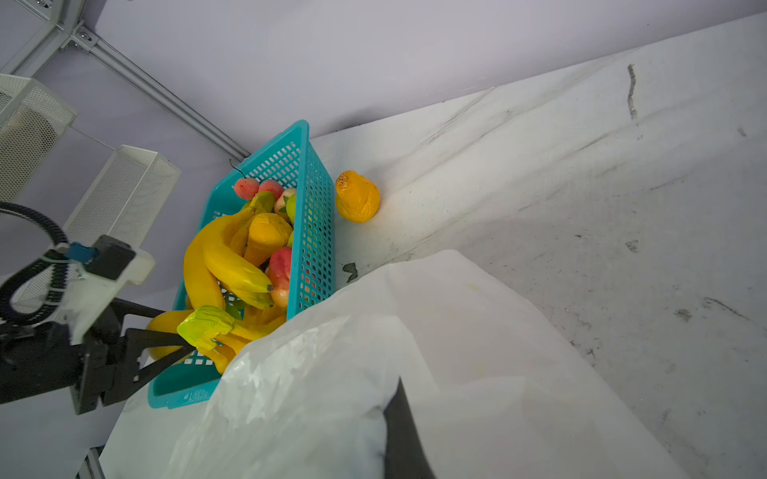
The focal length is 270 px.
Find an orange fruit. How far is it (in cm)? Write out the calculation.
Location: (356, 202)
Edges: (335, 186), (377, 211)
Size in the image = √((377 - 335)² + (211 - 186)²) = 49 px
Real size ≈ 6.9 cm
Distance from the camera = focal length × real size / size in the image = 270 × 6.9 / 49 = 38.0 cm
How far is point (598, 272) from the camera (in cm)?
23.2
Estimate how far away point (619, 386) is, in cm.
19.8
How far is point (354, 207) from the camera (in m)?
0.368
